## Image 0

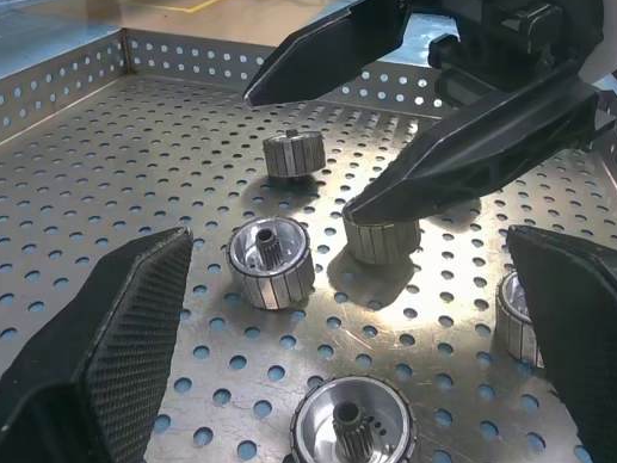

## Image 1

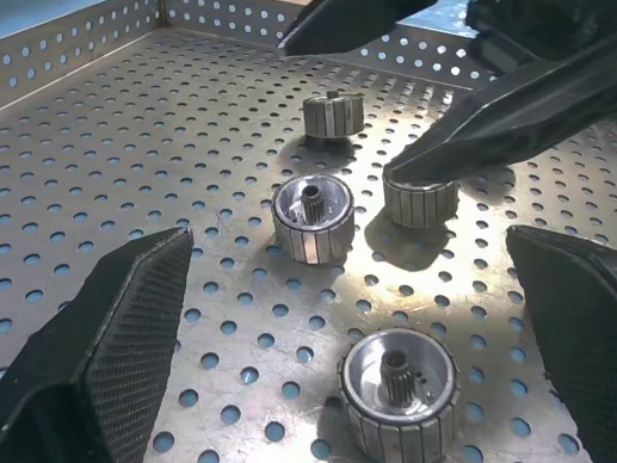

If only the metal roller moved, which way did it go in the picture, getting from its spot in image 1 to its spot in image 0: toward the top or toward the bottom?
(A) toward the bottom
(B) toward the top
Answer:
A
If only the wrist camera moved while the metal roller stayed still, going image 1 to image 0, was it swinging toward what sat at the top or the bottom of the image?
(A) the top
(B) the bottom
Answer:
A
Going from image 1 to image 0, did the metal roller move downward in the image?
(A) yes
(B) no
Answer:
A
